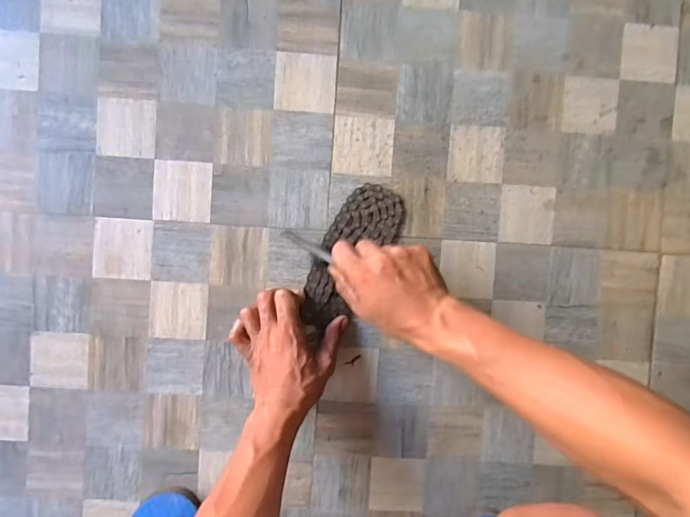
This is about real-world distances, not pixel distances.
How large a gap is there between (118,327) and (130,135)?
21.8 cm

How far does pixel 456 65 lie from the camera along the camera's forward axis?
0.554 meters

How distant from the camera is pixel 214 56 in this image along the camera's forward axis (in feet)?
1.767

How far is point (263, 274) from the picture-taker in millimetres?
556

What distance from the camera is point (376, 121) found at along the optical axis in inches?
21.78

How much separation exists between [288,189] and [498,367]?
0.977 feet

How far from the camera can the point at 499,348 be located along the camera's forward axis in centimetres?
41.2

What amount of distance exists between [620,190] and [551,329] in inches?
7.33

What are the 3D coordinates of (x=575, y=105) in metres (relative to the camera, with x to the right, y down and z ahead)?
(0.271, -0.180, 0.564)

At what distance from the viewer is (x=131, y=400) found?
556mm

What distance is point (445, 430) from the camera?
574 mm

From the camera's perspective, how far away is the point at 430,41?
0.553 meters

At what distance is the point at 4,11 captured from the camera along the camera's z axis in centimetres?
52.5

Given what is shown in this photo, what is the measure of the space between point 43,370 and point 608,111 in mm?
722

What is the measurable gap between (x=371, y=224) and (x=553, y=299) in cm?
23.7

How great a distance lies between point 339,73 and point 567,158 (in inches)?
11.26

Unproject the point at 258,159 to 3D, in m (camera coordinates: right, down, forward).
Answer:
(-0.099, -0.114, 0.548)

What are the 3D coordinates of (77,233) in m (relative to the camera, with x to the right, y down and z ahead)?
(-0.301, -0.028, 0.539)
